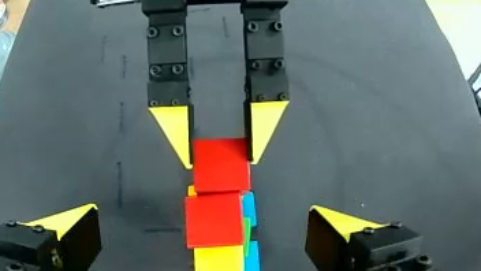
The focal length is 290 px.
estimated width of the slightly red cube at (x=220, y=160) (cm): 3
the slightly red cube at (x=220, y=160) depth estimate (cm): 16
